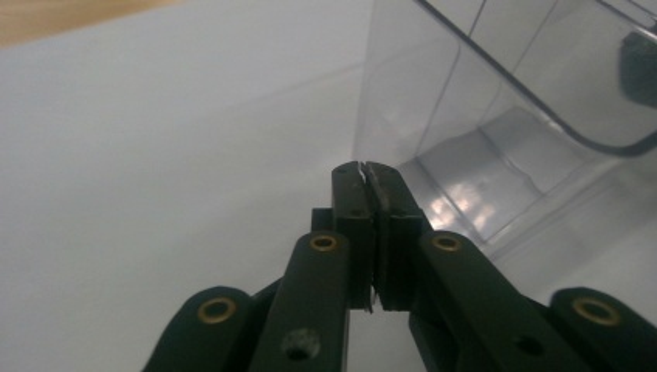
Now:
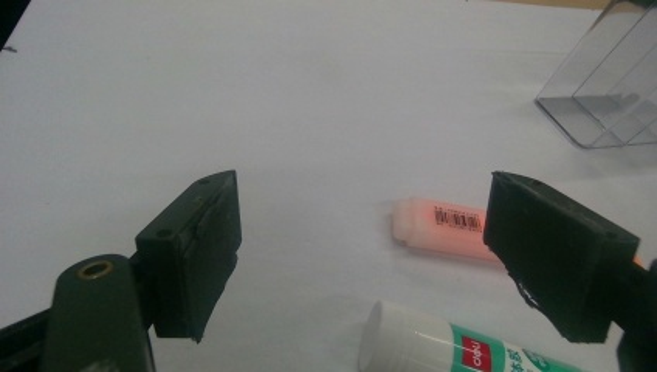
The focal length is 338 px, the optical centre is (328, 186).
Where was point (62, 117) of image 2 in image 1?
out of view
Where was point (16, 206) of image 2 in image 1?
out of view
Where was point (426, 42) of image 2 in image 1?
[165, 116]
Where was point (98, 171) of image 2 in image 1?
out of view
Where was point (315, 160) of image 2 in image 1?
out of view
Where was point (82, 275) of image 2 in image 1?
on the gripper
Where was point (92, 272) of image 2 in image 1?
on the gripper
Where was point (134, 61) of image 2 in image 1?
out of view
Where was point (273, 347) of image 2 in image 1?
out of view
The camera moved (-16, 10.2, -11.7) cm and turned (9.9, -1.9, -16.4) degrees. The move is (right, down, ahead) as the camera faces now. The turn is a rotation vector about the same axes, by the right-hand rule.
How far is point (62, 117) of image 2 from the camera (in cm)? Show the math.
Same point in image 1: out of view, so can't triangulate
Estimated depth ≈ 18.0 cm
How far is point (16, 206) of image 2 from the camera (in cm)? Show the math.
Same point in image 1: out of view, so can't triangulate
Estimated depth ≈ 14.5 cm
